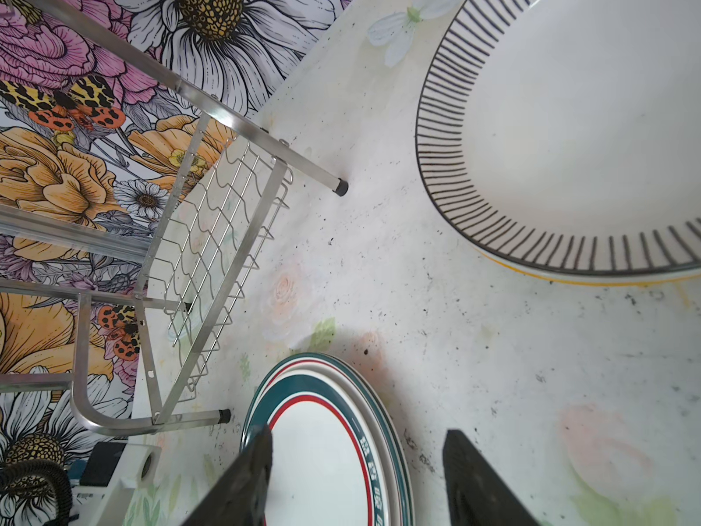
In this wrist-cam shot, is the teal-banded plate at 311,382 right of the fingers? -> No
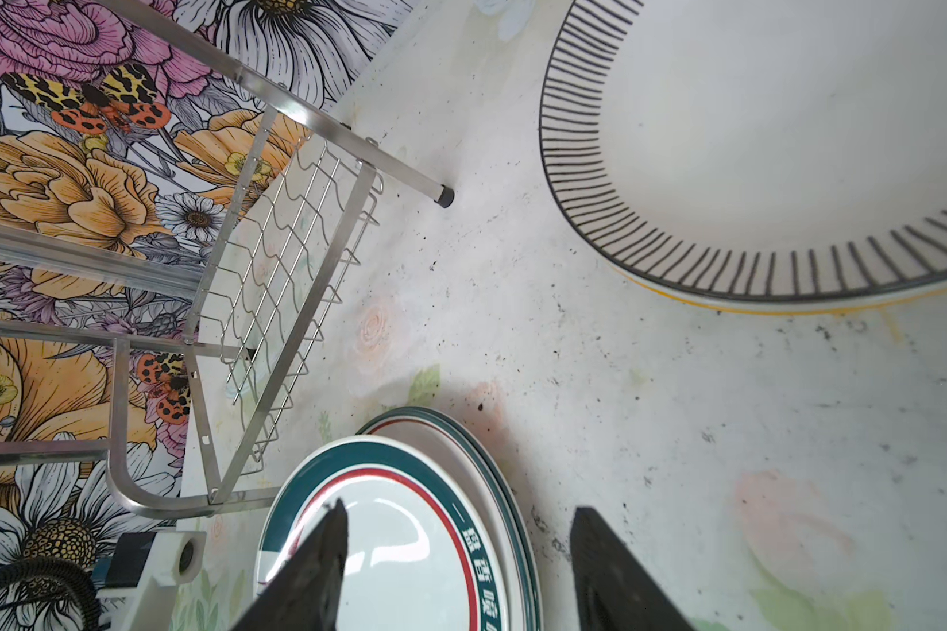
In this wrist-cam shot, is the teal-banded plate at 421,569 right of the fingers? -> No
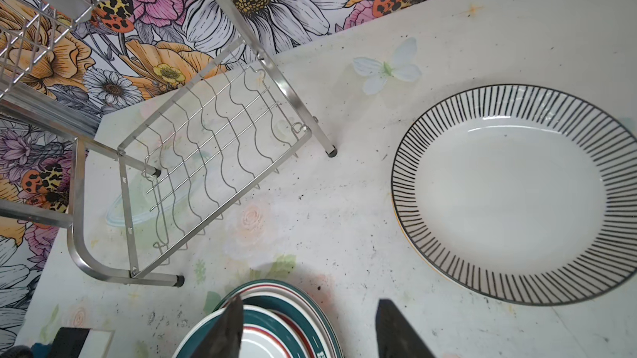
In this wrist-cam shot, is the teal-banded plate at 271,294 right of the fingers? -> No
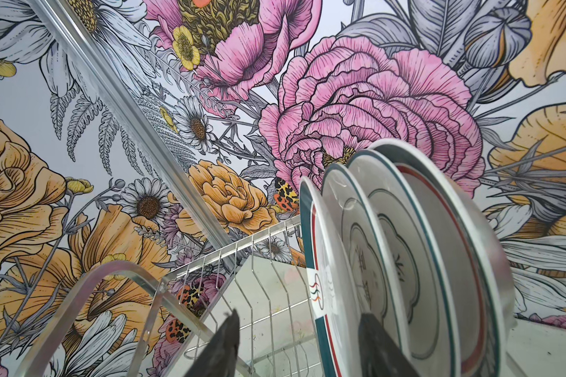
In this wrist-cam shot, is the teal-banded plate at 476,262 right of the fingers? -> Yes
